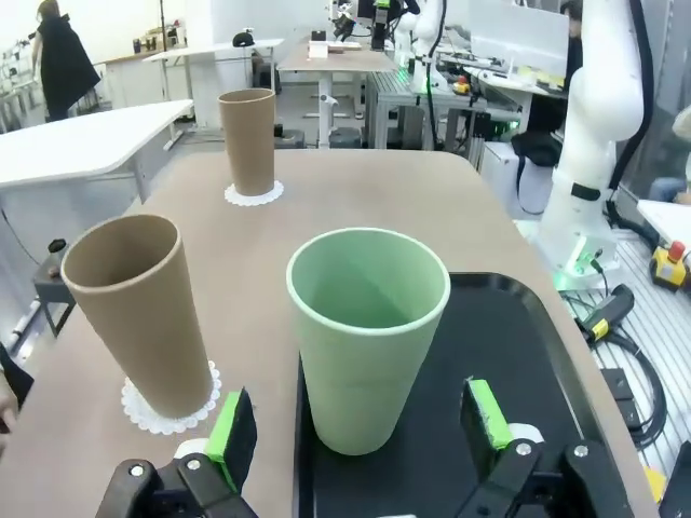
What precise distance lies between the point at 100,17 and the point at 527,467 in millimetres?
5006

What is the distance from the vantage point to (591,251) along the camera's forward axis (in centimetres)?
66.0

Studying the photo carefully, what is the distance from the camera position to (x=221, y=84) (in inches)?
126.07

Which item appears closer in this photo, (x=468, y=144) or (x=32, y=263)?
(x=32, y=263)

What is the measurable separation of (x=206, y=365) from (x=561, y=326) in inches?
14.66

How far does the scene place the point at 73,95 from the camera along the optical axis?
2.826 meters

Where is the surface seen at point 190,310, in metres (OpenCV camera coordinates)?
(-0.105, 0.034, 0.256)

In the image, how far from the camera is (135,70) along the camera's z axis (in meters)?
3.155

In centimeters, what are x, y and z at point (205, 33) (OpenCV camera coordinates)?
(-124.6, -207.7, 301.1)

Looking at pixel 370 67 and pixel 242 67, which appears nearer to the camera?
pixel 370 67

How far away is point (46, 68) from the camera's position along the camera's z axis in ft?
7.966

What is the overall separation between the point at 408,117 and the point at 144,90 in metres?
2.666

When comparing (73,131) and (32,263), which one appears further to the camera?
(32,263)

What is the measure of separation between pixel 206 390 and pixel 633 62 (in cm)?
70.7

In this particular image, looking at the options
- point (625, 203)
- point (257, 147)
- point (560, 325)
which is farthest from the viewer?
point (625, 203)

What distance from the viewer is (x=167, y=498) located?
83mm

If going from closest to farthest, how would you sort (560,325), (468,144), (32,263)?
1. (560,325)
2. (32,263)
3. (468,144)

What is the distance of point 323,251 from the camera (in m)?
0.235

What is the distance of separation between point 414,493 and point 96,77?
13.719 ft

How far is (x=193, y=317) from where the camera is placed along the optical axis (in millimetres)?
268

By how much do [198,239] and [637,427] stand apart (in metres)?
0.676

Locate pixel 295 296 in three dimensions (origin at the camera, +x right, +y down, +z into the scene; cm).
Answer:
(-2.3, 1.7, 19.0)

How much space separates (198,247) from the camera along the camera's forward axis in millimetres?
495
